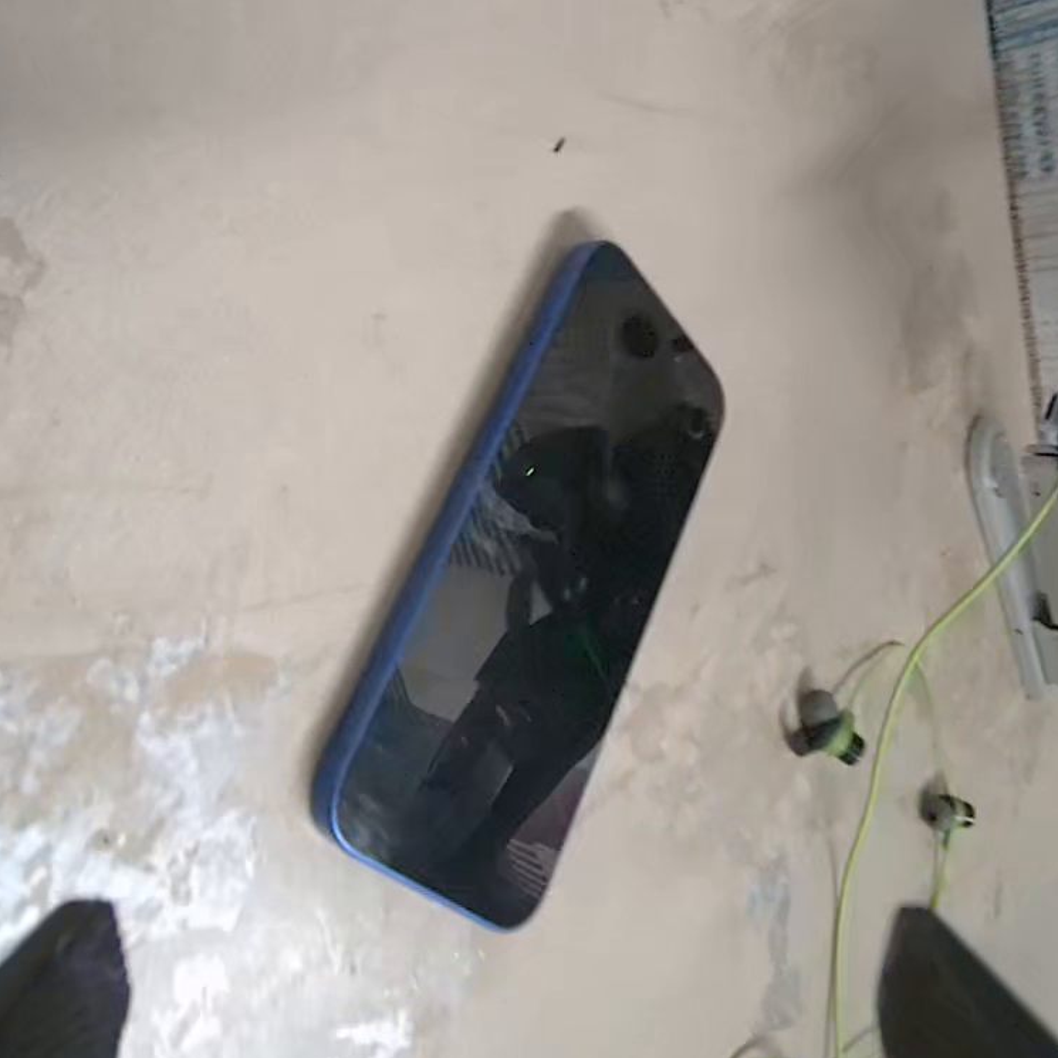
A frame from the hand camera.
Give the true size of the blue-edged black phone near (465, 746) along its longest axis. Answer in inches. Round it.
~6 in
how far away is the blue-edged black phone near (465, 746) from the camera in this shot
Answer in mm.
~204 mm
